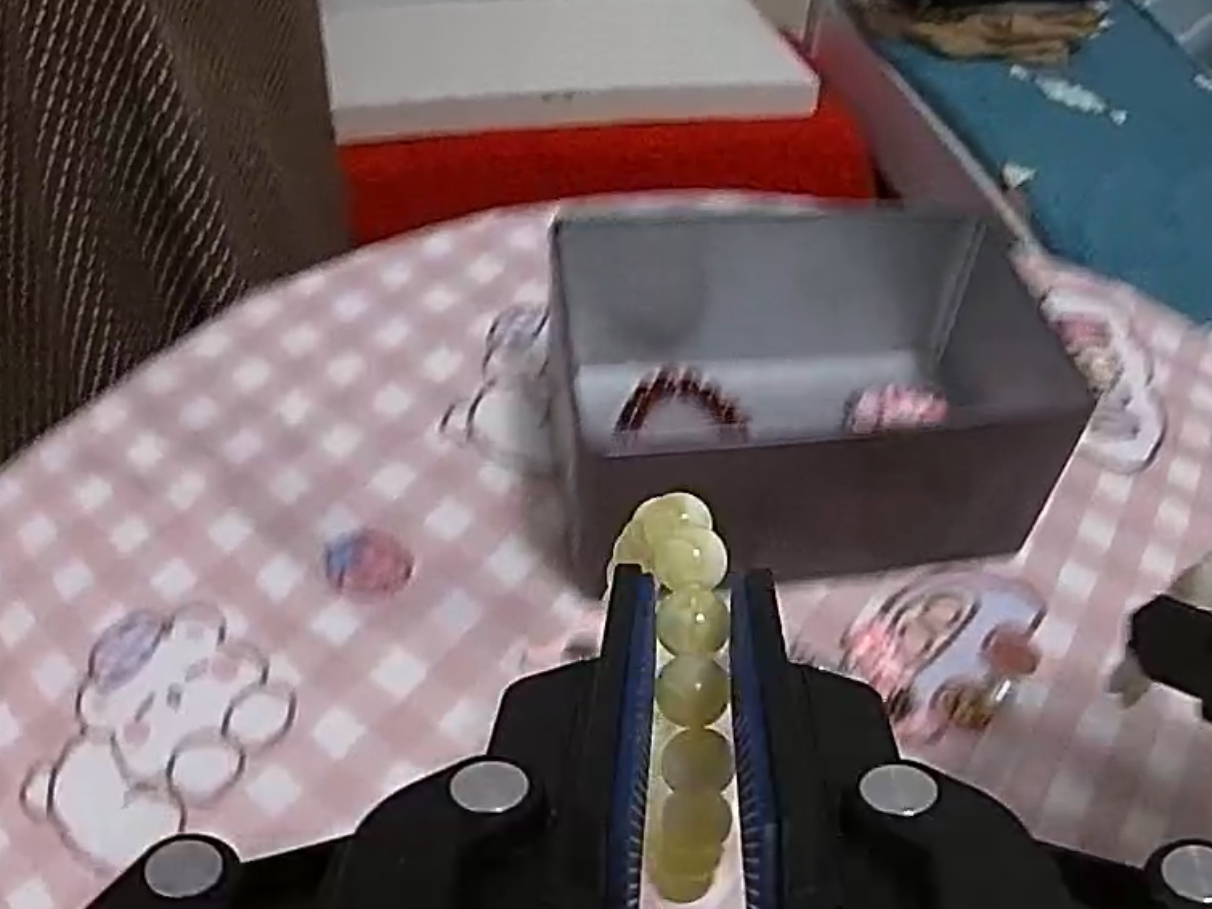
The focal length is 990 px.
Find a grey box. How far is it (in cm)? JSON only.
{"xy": [816, 472], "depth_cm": 24.6}
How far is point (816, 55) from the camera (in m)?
1.48
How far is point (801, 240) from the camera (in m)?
0.31
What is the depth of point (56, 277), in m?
0.57
